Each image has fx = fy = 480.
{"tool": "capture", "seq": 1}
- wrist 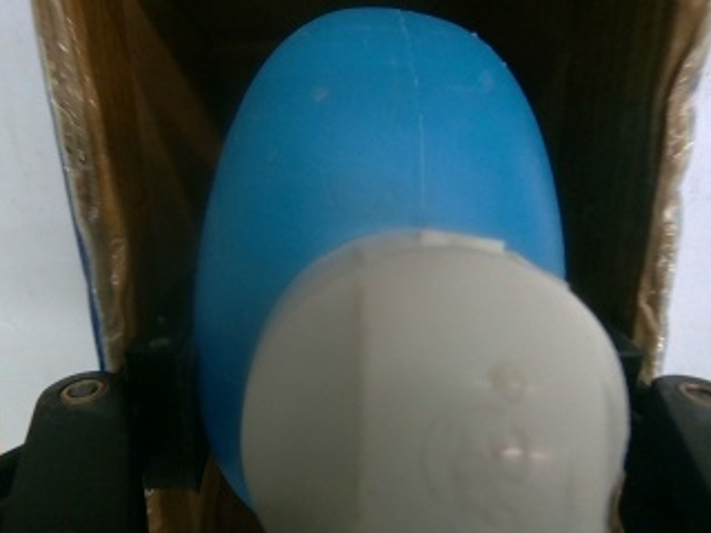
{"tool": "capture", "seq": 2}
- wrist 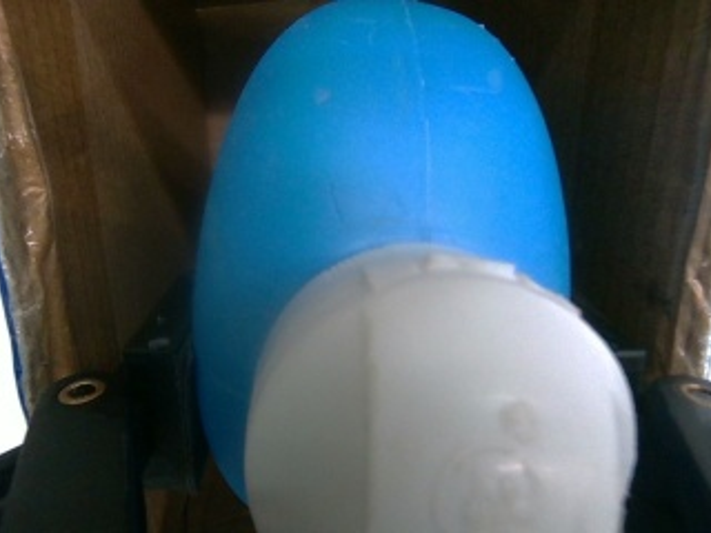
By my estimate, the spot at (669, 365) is seventy millimetres from the camera.
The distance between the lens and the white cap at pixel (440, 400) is fifty-five millimetres.
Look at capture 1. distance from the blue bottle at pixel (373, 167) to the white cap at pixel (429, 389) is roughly thirty-one millimetres
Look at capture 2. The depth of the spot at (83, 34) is seventy-eight millimetres.
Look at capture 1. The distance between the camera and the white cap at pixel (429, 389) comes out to fifty-six millimetres.
